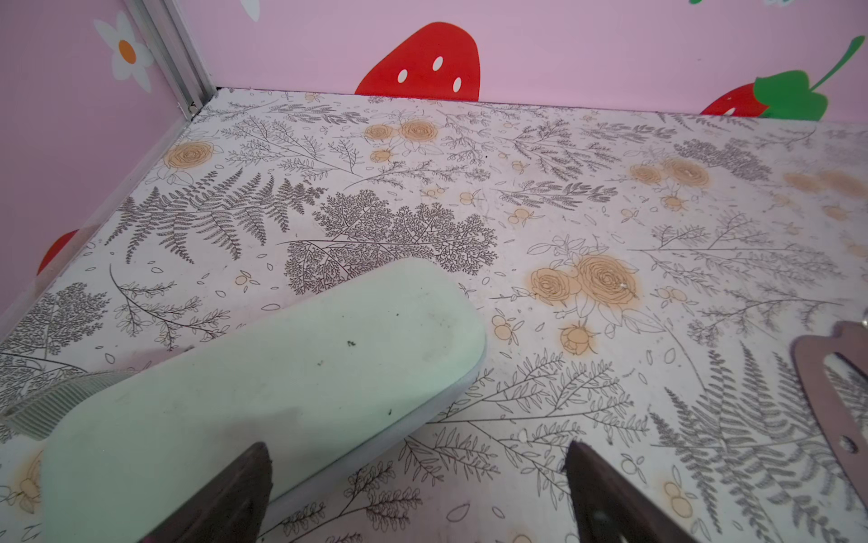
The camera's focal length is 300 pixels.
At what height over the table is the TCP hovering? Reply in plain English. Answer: To bring its tips level with the table, the hand must descend 2.4 in.
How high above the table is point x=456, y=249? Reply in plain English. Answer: Relative to the table, the height of point x=456, y=249 is 0.0 in.
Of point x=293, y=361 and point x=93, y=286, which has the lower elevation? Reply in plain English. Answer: Of point x=293, y=361 and point x=93, y=286, point x=93, y=286 is lower.
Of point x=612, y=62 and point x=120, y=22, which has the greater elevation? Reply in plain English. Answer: The one that's higher is point x=120, y=22.
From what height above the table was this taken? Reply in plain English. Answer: The camera is 6.6 in above the table.
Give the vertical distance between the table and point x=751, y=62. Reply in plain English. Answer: Measured up from the table, point x=751, y=62 is at 1.4 in.
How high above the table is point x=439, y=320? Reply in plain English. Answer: Relative to the table, the height of point x=439, y=320 is 1.8 in.
